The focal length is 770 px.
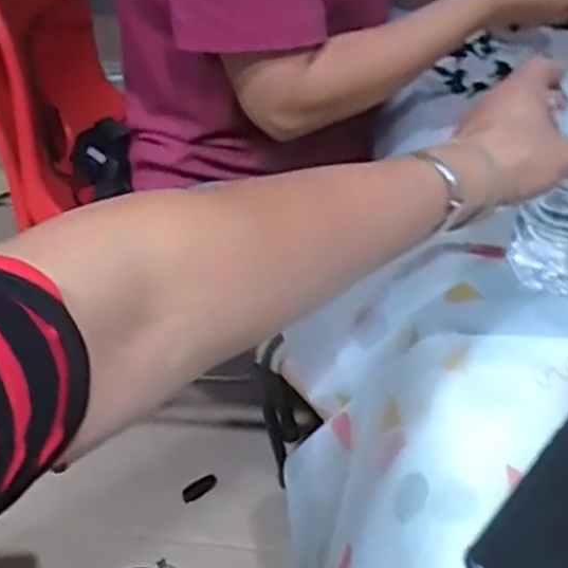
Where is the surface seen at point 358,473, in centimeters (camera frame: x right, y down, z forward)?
(5.2, 13.6, 56.2)

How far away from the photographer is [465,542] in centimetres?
43.2

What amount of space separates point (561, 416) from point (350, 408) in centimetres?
17.1

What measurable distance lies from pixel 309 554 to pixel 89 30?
0.705m

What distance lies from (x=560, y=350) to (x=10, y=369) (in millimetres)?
384

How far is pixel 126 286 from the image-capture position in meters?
0.296

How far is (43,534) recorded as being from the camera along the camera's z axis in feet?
3.467

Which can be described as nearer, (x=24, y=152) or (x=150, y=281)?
(x=150, y=281)

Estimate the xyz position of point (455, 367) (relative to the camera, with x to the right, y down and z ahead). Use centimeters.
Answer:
(11.2, 5.5, 51.8)

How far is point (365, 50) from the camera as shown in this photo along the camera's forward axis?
64.6cm

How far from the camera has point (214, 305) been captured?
32.1 centimetres

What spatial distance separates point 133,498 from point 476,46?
74.4 centimetres

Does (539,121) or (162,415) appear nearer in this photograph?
(539,121)

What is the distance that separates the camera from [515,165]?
1.415 ft

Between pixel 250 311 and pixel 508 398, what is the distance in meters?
0.229

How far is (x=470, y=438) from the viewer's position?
47.7 cm

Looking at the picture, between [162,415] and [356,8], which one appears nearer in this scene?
[356,8]

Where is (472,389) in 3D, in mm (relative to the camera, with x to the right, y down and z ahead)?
(119, 67, 503)

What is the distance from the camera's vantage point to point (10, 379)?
23.7 centimetres

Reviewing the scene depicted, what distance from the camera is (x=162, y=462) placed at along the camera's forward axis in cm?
112.7

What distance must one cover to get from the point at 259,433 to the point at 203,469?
0.099 metres

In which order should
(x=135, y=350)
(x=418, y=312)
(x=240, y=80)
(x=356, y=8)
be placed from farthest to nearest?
(x=356, y=8) > (x=240, y=80) > (x=418, y=312) > (x=135, y=350)

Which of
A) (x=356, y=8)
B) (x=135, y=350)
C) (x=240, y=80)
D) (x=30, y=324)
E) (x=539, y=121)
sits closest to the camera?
(x=30, y=324)
